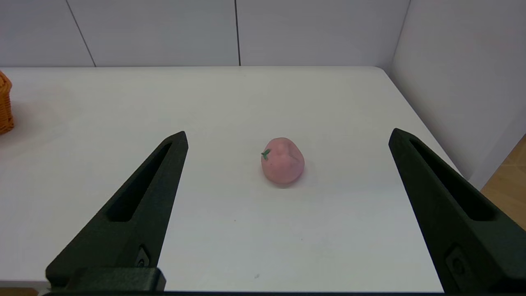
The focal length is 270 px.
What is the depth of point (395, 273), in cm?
34.7
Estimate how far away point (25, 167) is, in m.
0.506
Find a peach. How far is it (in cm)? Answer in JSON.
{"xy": [282, 157], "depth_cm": 44.2}
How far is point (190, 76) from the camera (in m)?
0.771
